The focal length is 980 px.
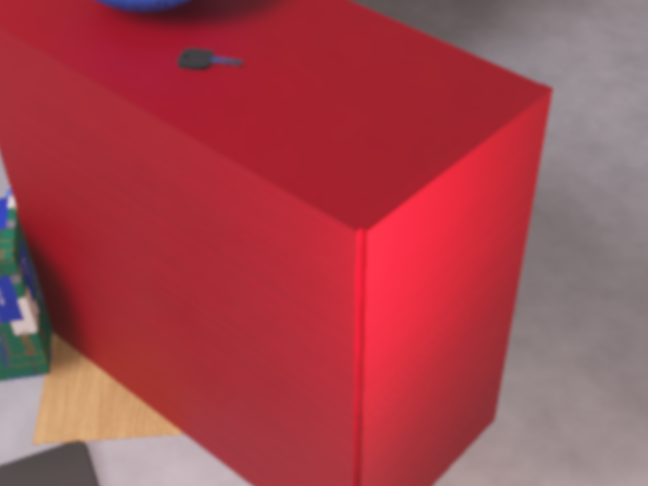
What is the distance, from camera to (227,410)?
2.732 feet

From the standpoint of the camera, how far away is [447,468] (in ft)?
2.91

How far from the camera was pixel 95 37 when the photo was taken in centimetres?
73.6

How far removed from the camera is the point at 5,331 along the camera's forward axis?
93.6 cm

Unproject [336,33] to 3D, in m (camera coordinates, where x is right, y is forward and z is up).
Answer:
(0.010, 0.739, 0.156)

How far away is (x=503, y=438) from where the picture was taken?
0.92m

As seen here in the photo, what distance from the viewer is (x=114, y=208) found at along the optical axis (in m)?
0.78

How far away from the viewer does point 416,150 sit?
2.069ft

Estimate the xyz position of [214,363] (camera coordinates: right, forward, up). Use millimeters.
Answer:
(-88, 800, -99)

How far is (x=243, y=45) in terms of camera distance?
727 millimetres

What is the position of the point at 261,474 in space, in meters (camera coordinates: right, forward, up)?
(-0.054, 0.856, -0.203)

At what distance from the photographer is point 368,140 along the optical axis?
2.097 feet
